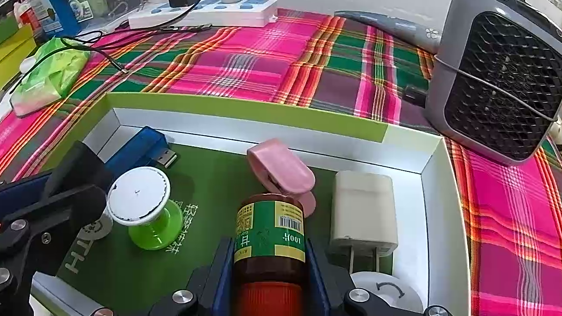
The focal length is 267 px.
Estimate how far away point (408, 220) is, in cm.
13.8
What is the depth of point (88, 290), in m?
0.11
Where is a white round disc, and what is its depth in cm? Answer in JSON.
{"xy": [386, 291], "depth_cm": 9.4}
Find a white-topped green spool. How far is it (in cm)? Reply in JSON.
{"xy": [144, 206], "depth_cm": 11.1}
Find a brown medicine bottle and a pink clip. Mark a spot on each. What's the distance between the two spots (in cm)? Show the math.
Brown medicine bottle: pixel (271, 234), depth ≈ 10.2 cm
Pink clip: pixel (282, 172), depth ≈ 13.2 cm
Offset across the image ≈ 2.6 cm
Depth offset = 13.2 - 10.2 = 3.0 cm
Distance = sqrt(offset across the image^2 + depth offset^2) = sqrt(2.6^2 + 3.0^2) = 4.0 cm
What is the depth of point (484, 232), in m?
0.13
